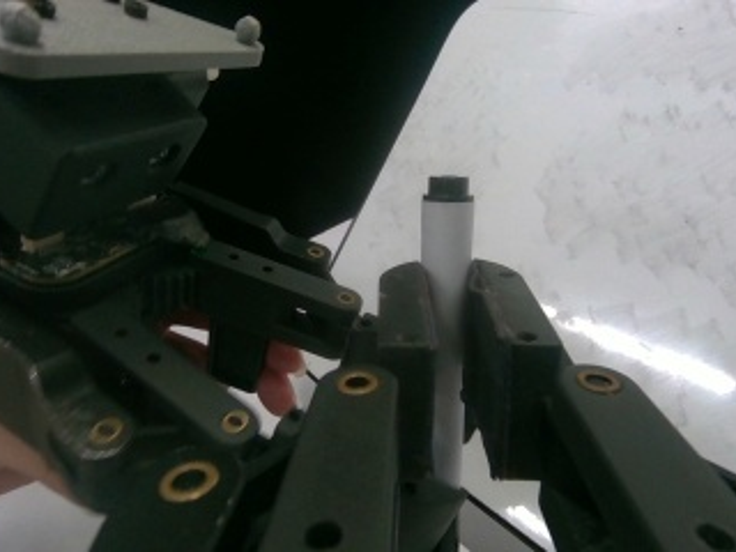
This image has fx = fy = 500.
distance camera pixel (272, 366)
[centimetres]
16.8
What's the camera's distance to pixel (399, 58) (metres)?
0.413
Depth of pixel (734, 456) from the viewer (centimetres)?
16.9
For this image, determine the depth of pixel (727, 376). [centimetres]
17.9
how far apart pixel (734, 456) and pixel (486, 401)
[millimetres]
147
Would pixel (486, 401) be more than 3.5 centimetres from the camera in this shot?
Yep
